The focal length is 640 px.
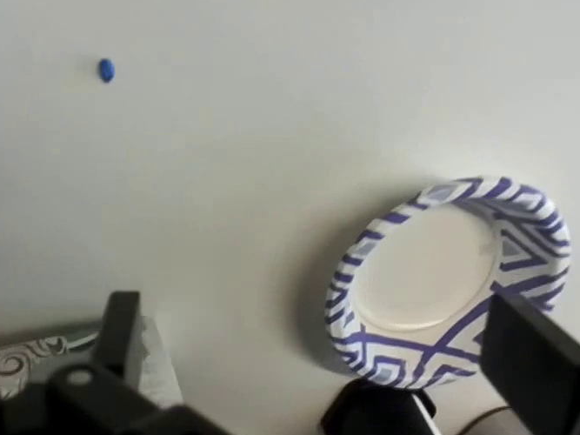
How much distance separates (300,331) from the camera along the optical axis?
42.1 centimetres

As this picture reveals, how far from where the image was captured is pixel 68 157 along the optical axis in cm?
32.3

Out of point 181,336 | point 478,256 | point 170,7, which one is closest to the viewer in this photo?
point 170,7

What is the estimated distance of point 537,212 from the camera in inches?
15.21

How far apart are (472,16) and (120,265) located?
0.23 m

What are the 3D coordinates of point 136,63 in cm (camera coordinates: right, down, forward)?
(-7.6, -7.6, 31.2)

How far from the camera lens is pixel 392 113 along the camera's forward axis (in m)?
0.36

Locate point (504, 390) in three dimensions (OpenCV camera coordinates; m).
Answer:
(0.050, 0.041, 0.158)

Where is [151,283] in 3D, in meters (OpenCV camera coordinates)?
(-0.082, 0.039, 0.373)

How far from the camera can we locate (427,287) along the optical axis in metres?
0.43

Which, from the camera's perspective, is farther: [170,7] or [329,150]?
[329,150]

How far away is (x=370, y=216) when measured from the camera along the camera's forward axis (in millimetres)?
392

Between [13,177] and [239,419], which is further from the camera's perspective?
[239,419]

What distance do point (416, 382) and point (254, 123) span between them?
20.2cm

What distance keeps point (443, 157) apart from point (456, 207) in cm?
3.8

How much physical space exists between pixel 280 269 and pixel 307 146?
0.08m

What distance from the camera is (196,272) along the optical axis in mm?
378

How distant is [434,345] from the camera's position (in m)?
0.44

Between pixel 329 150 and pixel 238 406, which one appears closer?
pixel 329 150

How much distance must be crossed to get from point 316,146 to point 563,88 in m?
0.14

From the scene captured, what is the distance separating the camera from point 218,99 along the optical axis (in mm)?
332

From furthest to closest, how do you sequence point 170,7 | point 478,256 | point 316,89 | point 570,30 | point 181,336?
point 478,256 → point 181,336 → point 570,30 → point 316,89 → point 170,7

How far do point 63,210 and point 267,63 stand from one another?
0.436 ft
